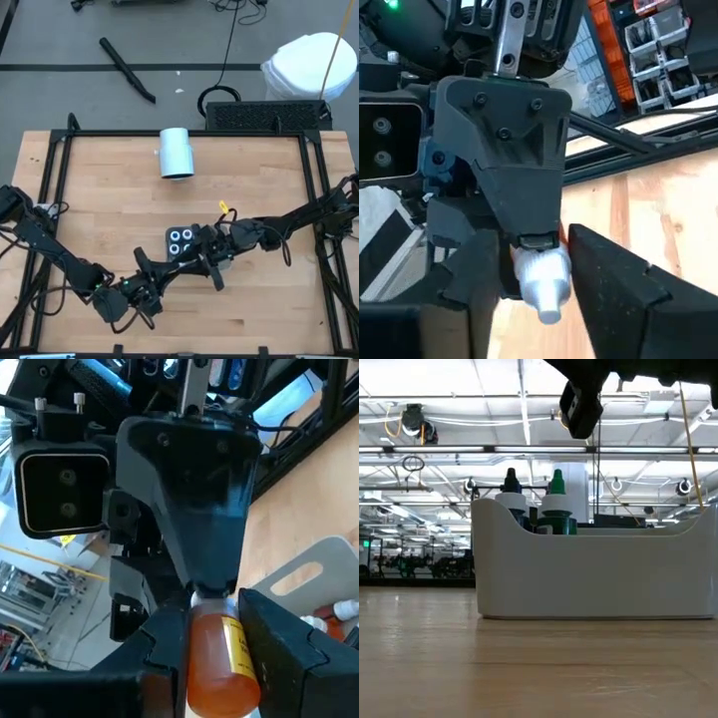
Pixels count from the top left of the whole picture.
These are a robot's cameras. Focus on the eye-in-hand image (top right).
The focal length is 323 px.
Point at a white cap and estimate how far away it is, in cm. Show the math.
Pixel: (541, 279)
Opposite edges: (540, 253), (549, 324)
Apparent size = sqrt((549 - 540)**2 + (324 - 253)**2) = 72 px
True size ~ 2.0 cm
Depth = focal length * true size / apparent size = 323 * 2.0 / 72 = 9.0 cm
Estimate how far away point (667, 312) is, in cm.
5.4
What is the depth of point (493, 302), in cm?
8.9
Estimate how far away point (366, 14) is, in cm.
18.9
